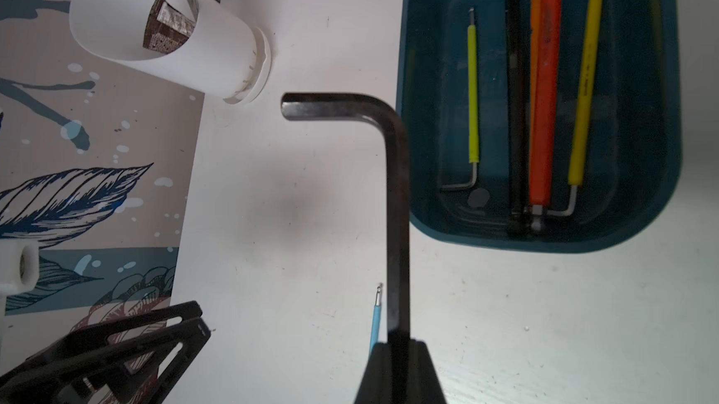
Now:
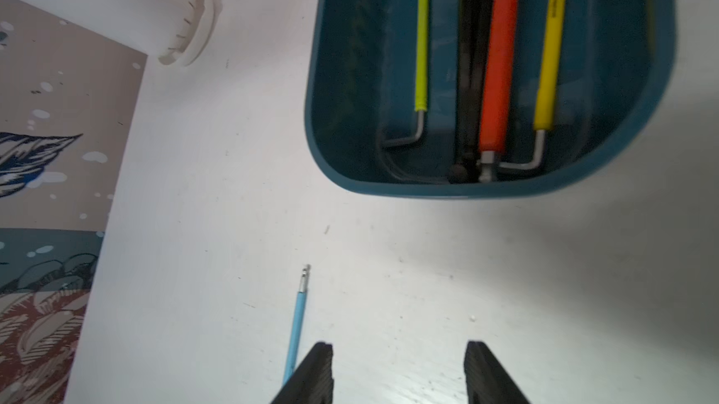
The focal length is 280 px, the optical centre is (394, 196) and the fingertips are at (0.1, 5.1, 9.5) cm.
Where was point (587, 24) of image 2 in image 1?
[612, 101]
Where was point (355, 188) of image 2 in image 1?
[435, 236]
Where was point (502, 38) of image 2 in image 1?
[545, 117]
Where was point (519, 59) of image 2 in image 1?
[555, 124]
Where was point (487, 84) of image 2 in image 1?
[534, 154]
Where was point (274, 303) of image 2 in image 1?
[351, 313]
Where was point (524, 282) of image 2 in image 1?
[567, 303]
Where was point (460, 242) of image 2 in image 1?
[514, 270]
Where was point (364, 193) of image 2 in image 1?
[442, 240]
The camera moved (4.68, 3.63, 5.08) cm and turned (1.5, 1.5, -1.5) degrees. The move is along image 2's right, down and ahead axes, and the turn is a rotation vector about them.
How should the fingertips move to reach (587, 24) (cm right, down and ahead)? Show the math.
Match in image 1: (612, 101)
Lens distortion: small
Corrected for the turn = (612, 101) rotated by (-1.5, -1.5, 1.5) degrees = (601, 116)
Shift in y = 116 - 24 = 92 px
Pixels from centre = 116 - 196 = -80 px
Depth = (focal length * move down - pixels from centre * move ahead) / shift = (280 * 3.63 - (-80) * 5.08) / 92 = (1016.4 - (-406.4)) / 92 = 1422.8 / 92 = 15.5 cm
Right of the camera: about 10.7 cm
Down from the camera: about -8.9 cm
From the fingertips = (right, down, depth) - fingertips = (10.7, -8.9, 15.5) - (0.1, 5.1, 9.5) = (10.6, -14.0, 6.0) cm
Between the fingers? no
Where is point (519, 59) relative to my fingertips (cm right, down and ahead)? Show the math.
Match in image 1: (555, 124)
Lens distortion: small
Corrected for the turn = (555, 124) rotated by (-1.5, -1.5, 1.5) degrees = (546, 137)
Shift in y = 137 - 59 = 78 px
Pixels from centre = 137 - 196 = -59 px
Depth = (focal length * move down - pixels from centre * move ahead) / shift = (280 * 3.63 - (-59) * 5.08) / 78 = (1016.4 - (-299.72)) / 78 = 1316.12 / 78 = 16.9 cm
Right of the camera: about 7.5 cm
Down from the camera: about -7.7 cm
From the fingertips = (right, down, depth) - fingertips = (7.5, -7.7, 16.9) - (0.1, 5.1, 9.5) = (7.4, -12.8, 7.4) cm
Between the fingers? no
